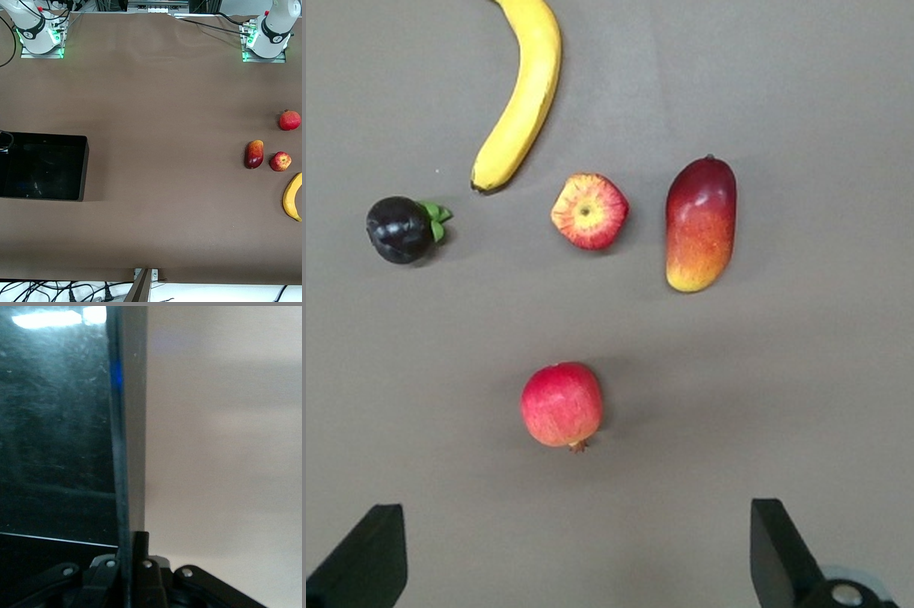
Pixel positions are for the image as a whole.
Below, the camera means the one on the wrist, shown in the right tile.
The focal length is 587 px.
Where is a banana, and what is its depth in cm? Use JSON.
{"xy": [520, 83], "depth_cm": 50.8}
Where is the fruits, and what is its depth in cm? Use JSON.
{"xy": [563, 404], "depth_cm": 53.2}
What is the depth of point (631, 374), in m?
0.589
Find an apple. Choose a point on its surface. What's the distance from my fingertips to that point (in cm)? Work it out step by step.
Where the fingertips would meet: at (581, 514), depth ≈ 16.4 cm
Apple: at (591, 211), depth ≈ 50.4 cm
Ahead = object depth - fingertip depth = 50.4 - 16.4 = 34.0 cm
Right of the fingertips ≈ -1.2 cm
Down from the fingertips ≈ -13.2 cm
Distance = √(ahead² + right² + down²) = √(34.0² + (-1.2)² + (-13.2)²) = 36.5 cm
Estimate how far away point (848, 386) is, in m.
0.584
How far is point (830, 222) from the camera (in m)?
0.556
